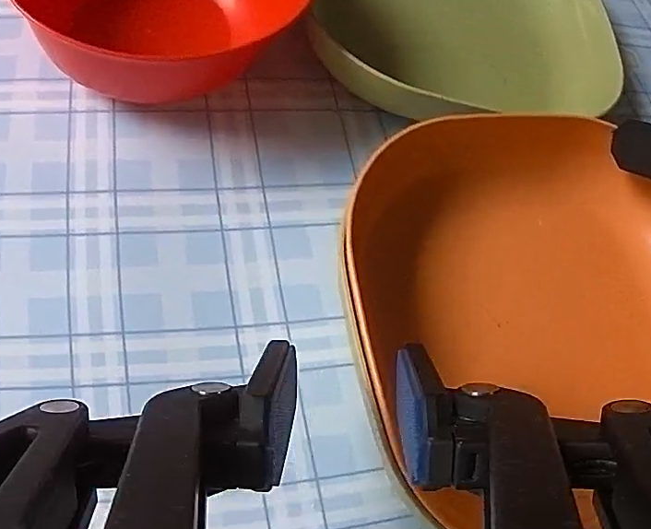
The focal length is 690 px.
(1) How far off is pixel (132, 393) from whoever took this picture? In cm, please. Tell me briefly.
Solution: Looking through the camera, pixel (132, 393) is about 23.8 cm away.
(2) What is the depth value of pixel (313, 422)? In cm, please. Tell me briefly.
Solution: Looking through the camera, pixel (313, 422) is about 24.8 cm away.
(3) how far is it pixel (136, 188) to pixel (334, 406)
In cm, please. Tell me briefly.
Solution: As the crow flies, pixel (136, 188) to pixel (334, 406) is 11.8 cm.
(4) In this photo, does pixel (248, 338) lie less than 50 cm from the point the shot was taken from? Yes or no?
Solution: yes
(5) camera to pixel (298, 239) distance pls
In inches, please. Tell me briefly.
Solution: The z-distance from the camera to pixel (298, 239) is 11.1 in.
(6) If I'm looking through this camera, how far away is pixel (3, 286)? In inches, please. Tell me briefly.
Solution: Pixel (3, 286) has a depth from the camera of 9.5 in.
